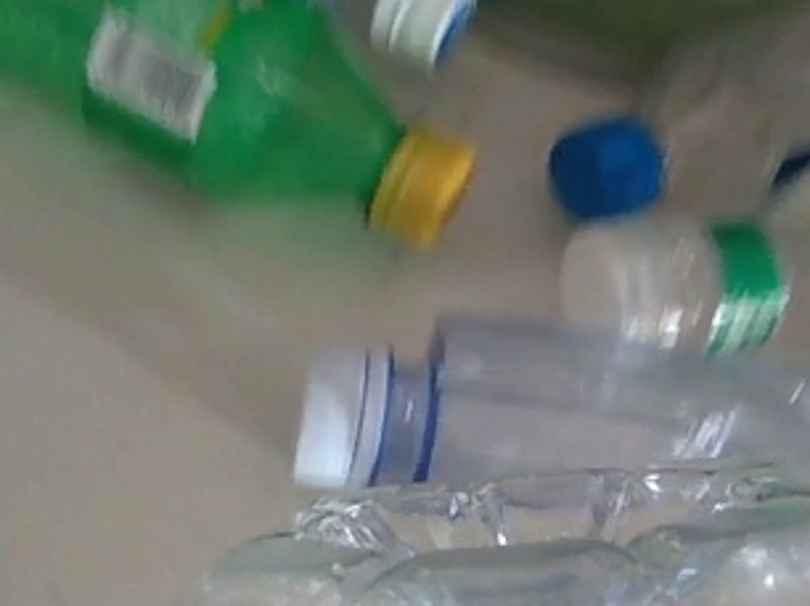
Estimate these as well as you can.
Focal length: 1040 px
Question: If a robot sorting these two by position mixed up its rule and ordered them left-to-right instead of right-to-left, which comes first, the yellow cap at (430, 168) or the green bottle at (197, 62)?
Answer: The green bottle.

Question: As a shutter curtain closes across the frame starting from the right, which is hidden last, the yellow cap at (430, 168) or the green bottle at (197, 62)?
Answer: The green bottle.

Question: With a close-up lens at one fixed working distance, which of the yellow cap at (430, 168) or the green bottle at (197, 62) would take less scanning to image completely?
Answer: The yellow cap.

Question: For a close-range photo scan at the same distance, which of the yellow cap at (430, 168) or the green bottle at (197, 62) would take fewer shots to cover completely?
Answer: The yellow cap.

